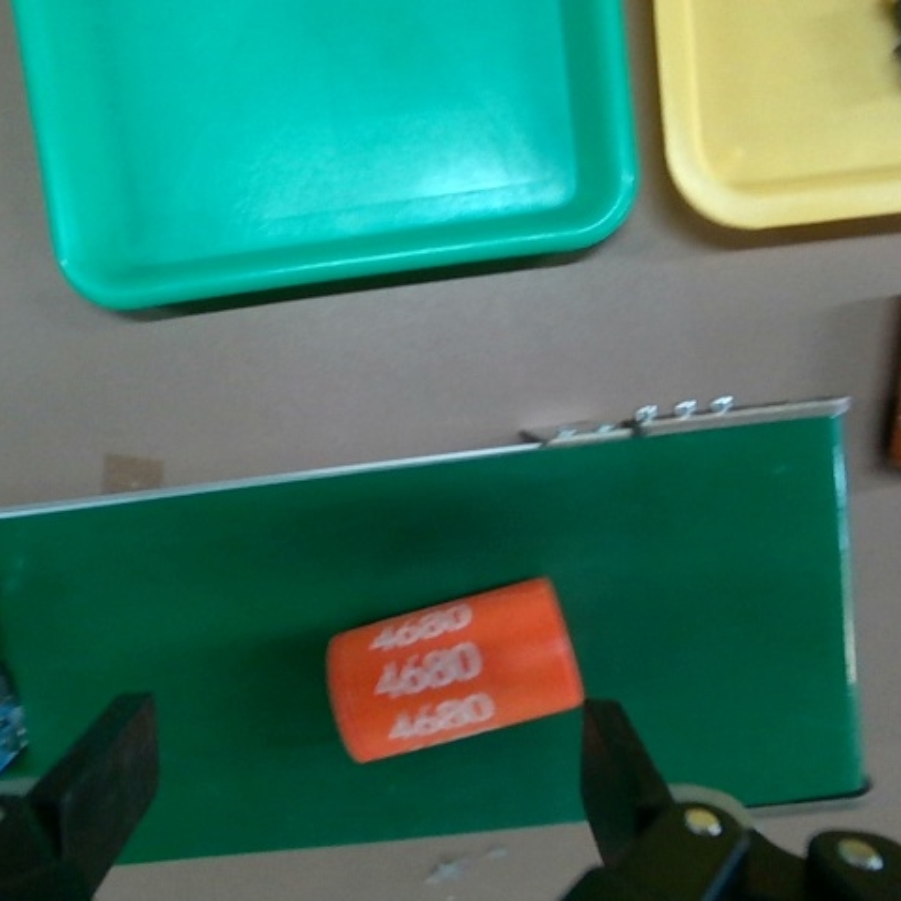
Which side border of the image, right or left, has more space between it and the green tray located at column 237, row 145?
right
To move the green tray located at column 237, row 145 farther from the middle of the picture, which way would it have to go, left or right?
left
